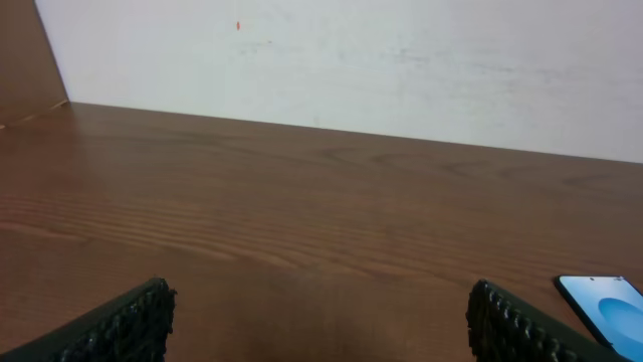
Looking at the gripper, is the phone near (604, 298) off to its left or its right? right
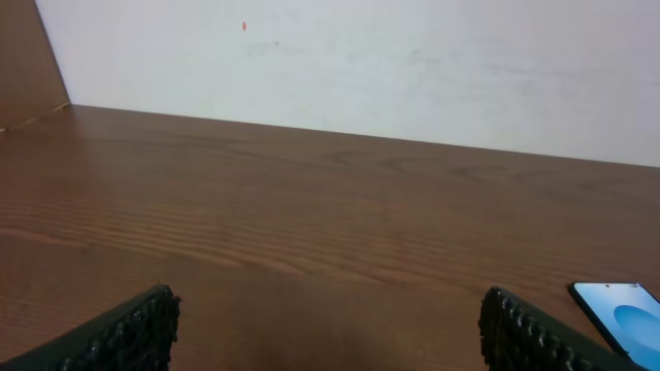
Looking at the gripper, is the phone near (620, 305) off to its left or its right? right
